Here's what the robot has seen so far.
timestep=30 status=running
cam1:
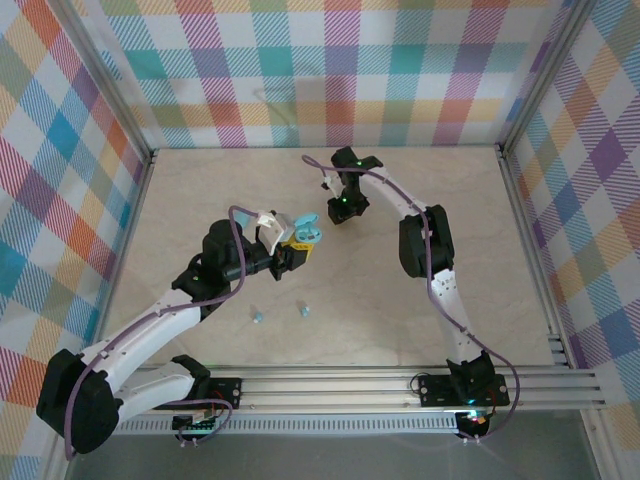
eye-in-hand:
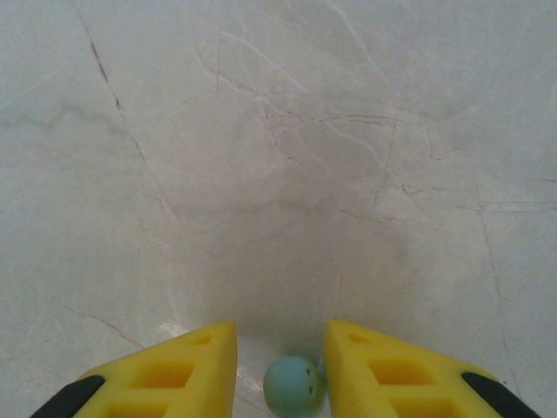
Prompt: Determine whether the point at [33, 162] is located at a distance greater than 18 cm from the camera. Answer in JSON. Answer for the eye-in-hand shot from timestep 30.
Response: {"result": false}

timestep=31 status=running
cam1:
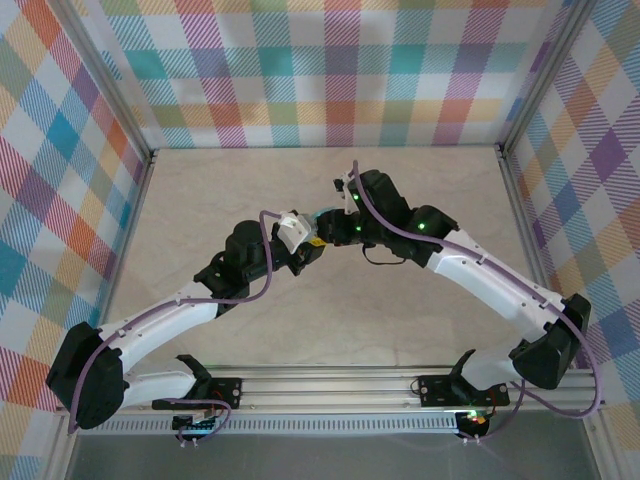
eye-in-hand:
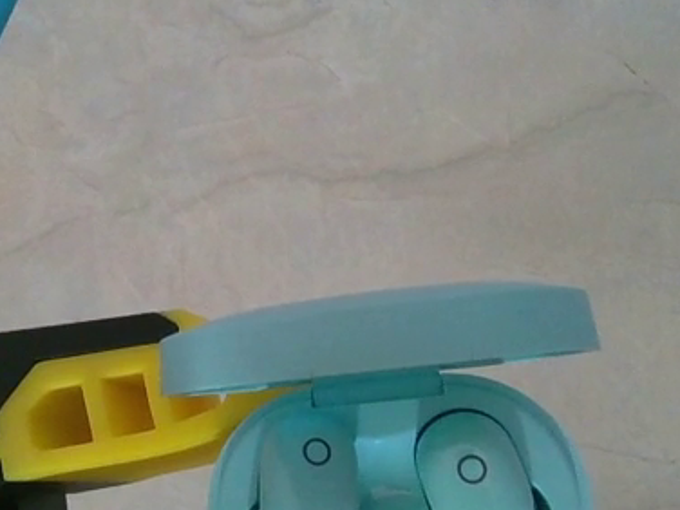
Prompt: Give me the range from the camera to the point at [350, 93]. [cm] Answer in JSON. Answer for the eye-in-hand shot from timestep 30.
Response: {"result_cm": 8.1}

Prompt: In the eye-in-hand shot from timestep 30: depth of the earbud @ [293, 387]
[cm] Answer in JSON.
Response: {"result_cm": 8.9}

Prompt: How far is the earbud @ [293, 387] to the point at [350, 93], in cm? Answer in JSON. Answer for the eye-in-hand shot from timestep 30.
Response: {"result_cm": 7.6}

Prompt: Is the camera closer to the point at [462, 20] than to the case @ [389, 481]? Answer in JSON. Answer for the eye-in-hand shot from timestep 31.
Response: {"result": false}

